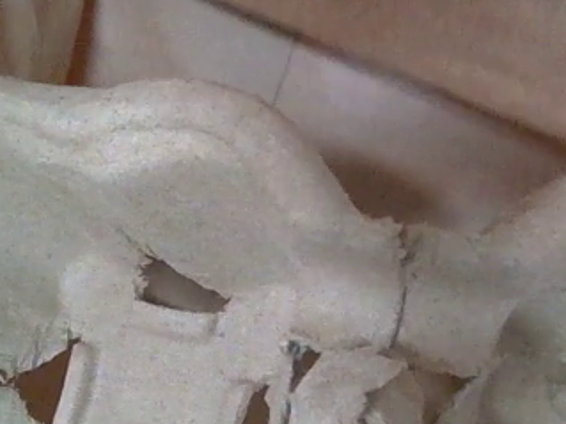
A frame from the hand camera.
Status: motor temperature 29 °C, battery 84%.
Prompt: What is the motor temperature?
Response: The motor temperature is 29 °C.

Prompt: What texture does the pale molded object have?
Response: It has a rough, fibrous texture with fine specks.

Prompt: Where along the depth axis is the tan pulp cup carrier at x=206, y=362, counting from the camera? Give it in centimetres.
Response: I'd say 13 cm.

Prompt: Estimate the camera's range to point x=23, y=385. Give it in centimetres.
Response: It's 14 cm away.

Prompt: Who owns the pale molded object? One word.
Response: Unknown

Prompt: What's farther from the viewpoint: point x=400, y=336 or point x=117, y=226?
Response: Point x=117, y=226 sits farther back.

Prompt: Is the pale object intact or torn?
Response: It is torn, with ragged edges and several holes.

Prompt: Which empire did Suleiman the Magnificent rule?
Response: The Ottoman Empire

